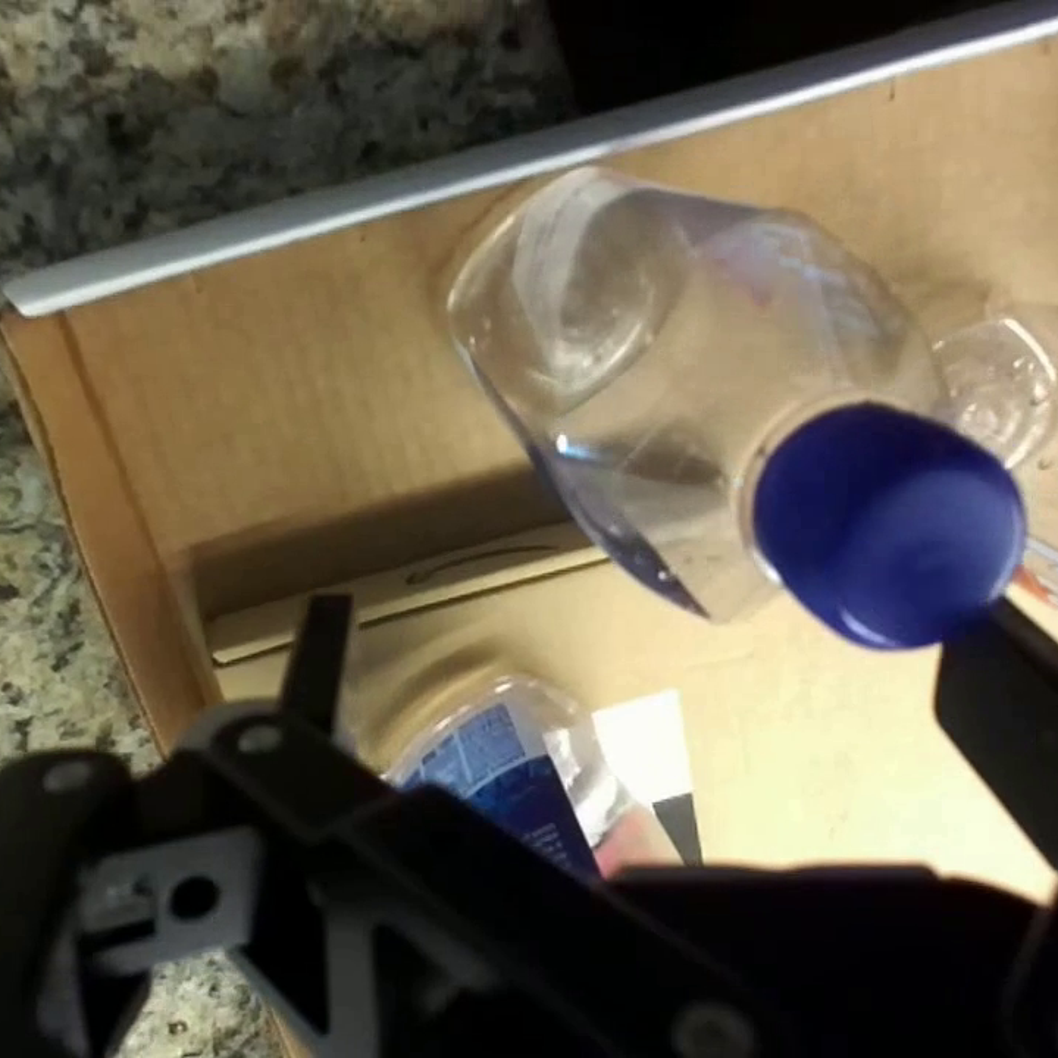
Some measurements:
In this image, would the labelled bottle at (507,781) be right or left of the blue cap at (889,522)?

left

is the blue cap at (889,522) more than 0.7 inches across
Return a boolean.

true

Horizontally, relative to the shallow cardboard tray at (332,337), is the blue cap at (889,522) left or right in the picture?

right

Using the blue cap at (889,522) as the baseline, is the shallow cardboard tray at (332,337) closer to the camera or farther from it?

farther

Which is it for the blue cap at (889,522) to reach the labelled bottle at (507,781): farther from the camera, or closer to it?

farther

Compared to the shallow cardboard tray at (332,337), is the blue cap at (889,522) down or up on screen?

down

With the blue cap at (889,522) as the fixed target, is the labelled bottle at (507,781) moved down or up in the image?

up

